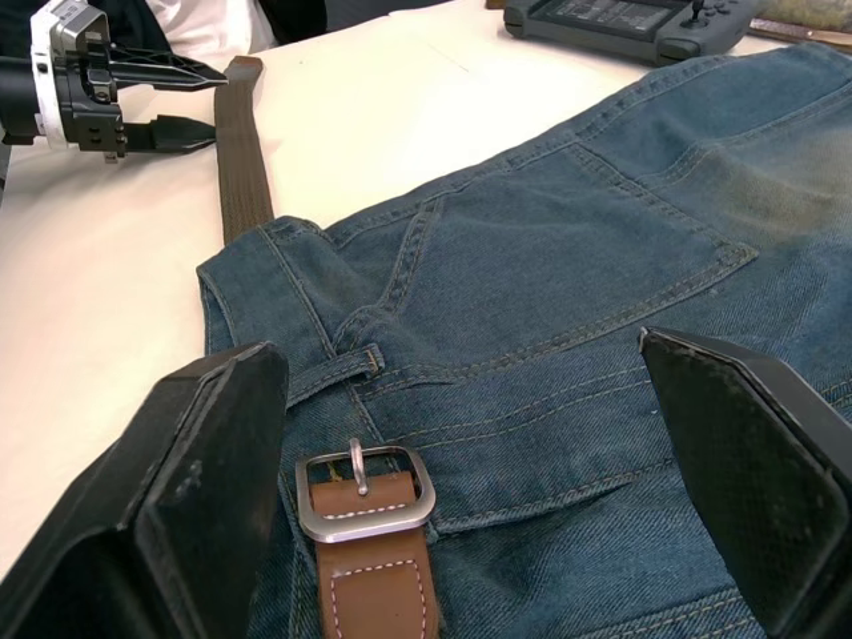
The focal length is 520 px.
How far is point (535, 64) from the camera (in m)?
0.447
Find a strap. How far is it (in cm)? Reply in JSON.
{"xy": [244, 189], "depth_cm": 33.8}
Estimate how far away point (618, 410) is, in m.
0.196
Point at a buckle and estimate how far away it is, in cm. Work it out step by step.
Pixel: (329, 529)
Edges: (298, 499), (427, 476)
Size in pixels = sqrt((427 - 298)^2 + (499 - 476)^2) = 131 px
Physical size ≈ 3.7 cm
Distance from the camera = focal length * physical size / size in pixels = 520 * 3.7 / 131 = 14.7 cm
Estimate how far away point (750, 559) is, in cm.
7.0
